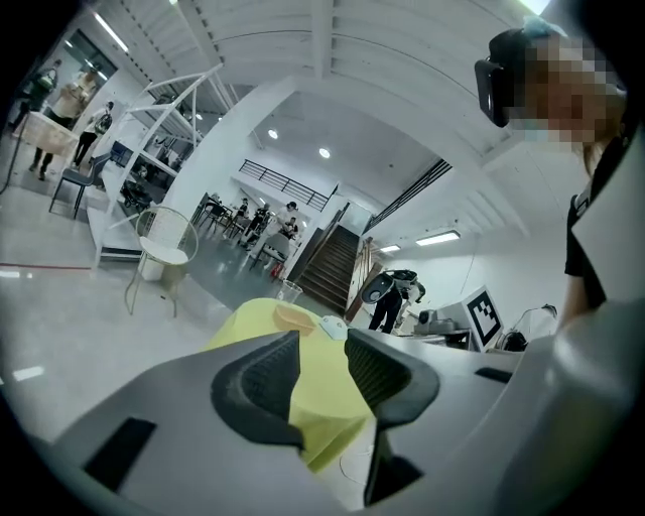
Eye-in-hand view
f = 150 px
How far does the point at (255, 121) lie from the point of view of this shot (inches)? 48
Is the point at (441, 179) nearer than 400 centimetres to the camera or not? Yes.
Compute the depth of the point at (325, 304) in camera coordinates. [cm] 299
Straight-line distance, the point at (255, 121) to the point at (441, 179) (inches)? 102
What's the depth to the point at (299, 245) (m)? 3.01
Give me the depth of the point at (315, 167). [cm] 705
